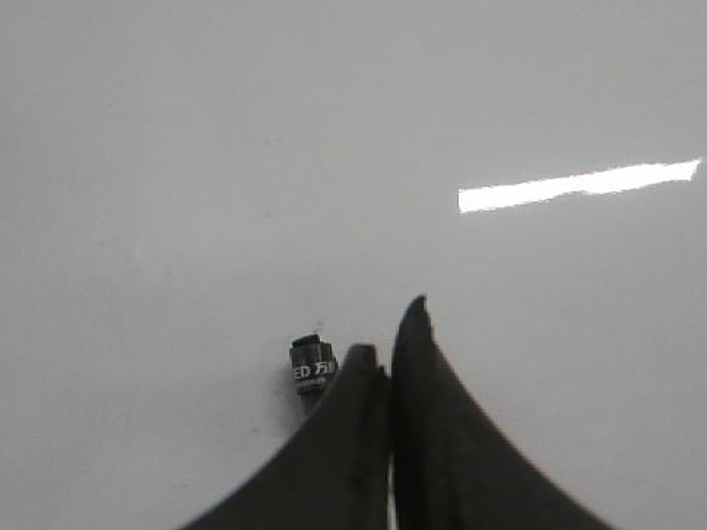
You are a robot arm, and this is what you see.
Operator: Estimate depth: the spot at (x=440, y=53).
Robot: 34.5 cm.
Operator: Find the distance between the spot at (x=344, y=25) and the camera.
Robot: 34.8 cm.
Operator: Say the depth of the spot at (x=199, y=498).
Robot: 36.2 cm.
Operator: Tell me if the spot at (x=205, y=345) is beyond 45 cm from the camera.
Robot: No.
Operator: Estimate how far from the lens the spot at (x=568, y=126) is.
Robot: 34.2 cm.
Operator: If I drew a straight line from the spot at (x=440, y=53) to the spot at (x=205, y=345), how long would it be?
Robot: 18.4 cm.
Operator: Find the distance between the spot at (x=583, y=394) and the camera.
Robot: 34.6 cm.
